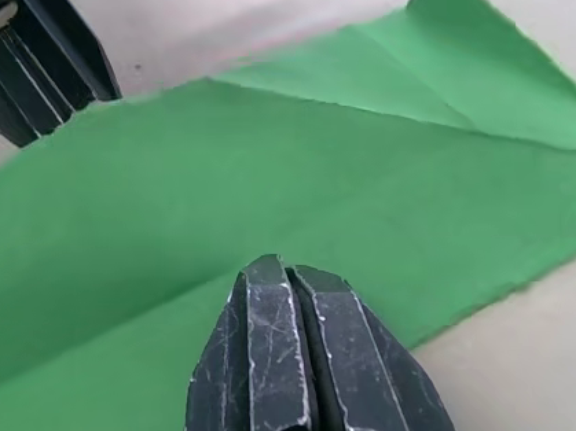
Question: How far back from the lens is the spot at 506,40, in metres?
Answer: 0.150 m

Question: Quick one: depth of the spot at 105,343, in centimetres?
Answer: 10.7 cm

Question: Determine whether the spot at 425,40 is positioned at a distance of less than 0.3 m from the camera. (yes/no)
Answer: yes

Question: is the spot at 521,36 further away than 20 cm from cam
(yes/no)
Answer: no

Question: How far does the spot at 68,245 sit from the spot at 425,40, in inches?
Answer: 4.3 in

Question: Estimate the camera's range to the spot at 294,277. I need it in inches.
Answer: 3.4 in

